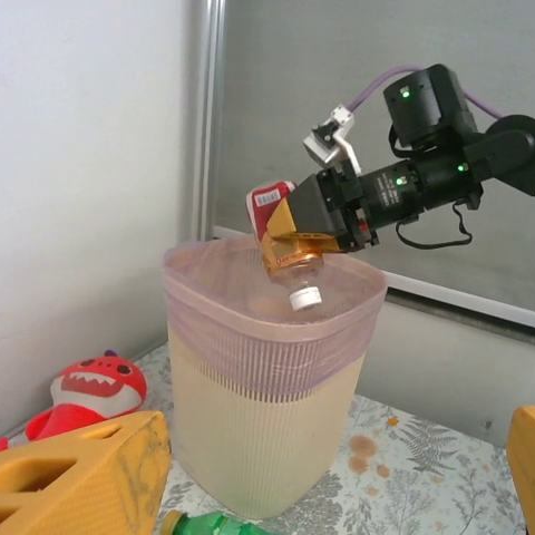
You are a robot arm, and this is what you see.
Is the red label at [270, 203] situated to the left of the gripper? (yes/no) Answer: yes
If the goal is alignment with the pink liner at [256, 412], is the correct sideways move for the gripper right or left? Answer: left
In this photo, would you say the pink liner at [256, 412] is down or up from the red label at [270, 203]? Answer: down
